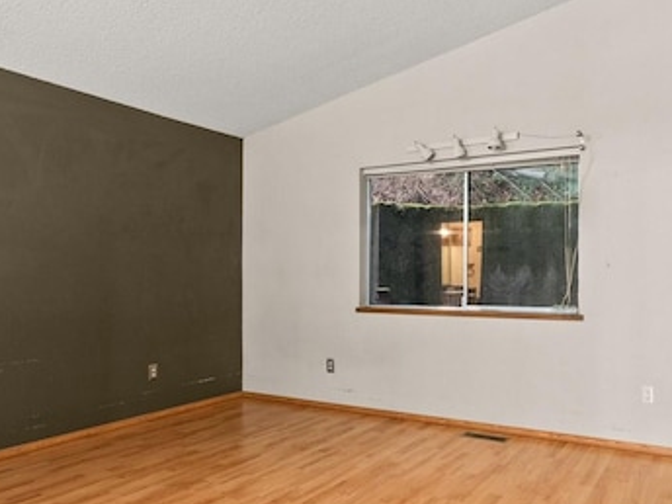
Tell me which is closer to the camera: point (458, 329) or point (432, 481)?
point (432, 481)

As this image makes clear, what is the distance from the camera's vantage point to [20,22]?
142 inches

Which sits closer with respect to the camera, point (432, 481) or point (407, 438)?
point (432, 481)

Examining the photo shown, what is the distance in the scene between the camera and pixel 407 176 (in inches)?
200

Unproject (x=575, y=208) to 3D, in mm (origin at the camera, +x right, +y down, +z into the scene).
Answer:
(1720, -311, 4230)

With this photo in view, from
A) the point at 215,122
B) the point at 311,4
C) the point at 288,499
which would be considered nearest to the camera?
the point at 288,499

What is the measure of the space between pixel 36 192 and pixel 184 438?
196 cm

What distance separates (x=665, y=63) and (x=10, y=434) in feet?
16.0

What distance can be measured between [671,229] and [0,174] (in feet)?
14.2

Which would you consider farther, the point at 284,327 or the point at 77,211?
the point at 284,327

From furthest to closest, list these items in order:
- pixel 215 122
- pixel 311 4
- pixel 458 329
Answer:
pixel 215 122 → pixel 458 329 → pixel 311 4

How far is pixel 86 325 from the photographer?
4.49m

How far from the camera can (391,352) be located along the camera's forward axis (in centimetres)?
493

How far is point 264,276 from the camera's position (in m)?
5.71

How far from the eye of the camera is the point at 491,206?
4656 mm

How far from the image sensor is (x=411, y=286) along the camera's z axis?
5.03 meters

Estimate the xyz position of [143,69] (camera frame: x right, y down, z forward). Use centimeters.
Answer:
(-130, -123, 432)

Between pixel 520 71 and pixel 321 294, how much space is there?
244 cm

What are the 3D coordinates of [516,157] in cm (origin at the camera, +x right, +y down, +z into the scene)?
(135, -70, 444)

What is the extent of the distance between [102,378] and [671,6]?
4.70 meters

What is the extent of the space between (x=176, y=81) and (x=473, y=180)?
2.34 meters

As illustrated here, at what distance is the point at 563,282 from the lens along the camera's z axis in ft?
14.1

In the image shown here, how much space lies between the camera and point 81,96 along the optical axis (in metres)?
4.53
